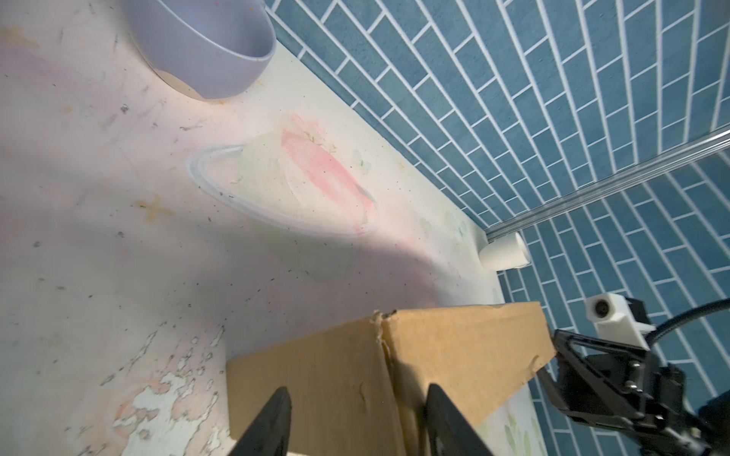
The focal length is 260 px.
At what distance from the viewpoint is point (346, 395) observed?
0.320 ft

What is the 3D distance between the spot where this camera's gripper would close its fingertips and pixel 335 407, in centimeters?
1.5

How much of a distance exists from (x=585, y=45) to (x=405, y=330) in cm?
61.1

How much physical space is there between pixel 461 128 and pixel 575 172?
1.238 ft

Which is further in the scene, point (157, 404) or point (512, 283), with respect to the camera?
point (512, 283)

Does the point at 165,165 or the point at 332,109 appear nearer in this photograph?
the point at 165,165

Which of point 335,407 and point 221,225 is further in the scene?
point 221,225

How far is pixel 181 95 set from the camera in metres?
0.245

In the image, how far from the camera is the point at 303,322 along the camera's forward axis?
0.857 feet

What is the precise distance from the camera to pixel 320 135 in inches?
15.11

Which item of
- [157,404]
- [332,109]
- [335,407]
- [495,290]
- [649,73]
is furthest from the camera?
[495,290]

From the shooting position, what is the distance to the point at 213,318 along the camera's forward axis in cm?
20.5

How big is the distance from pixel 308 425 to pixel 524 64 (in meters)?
0.610

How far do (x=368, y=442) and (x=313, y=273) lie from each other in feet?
0.690

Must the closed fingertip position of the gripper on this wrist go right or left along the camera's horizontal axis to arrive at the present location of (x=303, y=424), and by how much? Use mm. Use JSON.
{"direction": "left", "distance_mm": 24}

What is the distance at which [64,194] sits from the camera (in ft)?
0.546

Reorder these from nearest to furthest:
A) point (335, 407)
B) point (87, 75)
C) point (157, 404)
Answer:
point (335, 407), point (157, 404), point (87, 75)

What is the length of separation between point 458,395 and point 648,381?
263 mm

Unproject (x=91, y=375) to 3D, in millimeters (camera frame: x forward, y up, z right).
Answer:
(149, -72, -155)

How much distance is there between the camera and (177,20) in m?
0.189

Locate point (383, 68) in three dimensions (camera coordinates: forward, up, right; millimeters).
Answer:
(469, 302, 49)

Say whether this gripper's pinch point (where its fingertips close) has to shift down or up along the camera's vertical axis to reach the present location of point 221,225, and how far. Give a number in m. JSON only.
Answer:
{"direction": "up", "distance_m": 0.066}

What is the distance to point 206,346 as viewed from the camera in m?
0.195

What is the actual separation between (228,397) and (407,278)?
0.300 meters

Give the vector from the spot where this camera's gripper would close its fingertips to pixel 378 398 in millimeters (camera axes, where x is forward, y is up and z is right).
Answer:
(-9, 2, 7)

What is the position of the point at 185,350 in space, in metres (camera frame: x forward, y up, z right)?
(0.185, -0.072, -0.123)

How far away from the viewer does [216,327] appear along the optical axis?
0.668ft
